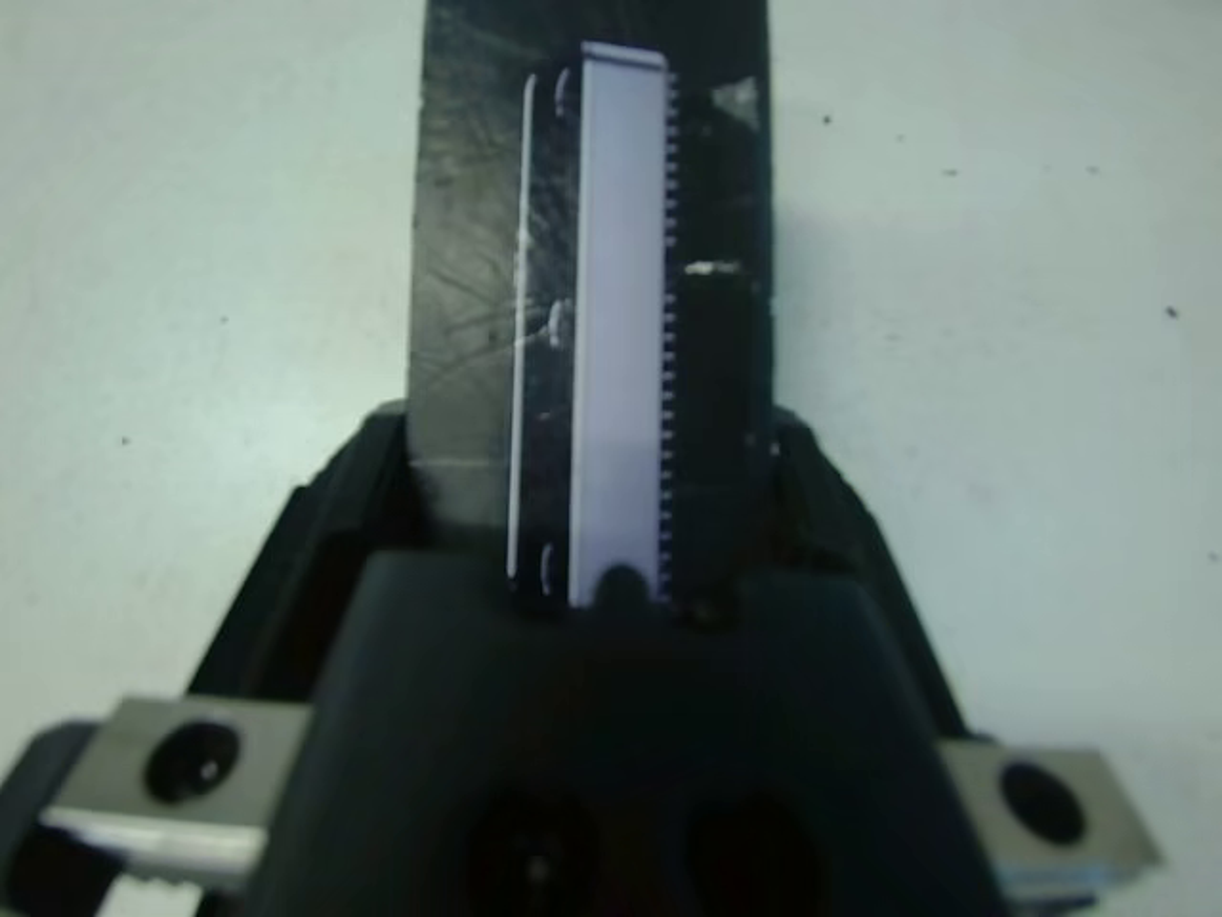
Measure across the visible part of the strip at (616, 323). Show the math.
Physical span ≈ 1.4 cm
Opposite edges: (576, 323), (664, 324)
Span in pixels = √((664 - 576)² + (324 - 323)²) = 88 px
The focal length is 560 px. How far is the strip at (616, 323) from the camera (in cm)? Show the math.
Distance = focal length × physical span / span in pixels = 560 × 1.4 / 88 = 8.9 cm
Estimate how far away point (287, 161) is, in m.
0.12
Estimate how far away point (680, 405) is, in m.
0.09
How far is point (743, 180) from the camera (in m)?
0.09
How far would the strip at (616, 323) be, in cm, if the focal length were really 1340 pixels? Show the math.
Distance = focal length × physical span / span in pixels = 1340 × 1.4 / 88 = 21.3 cm
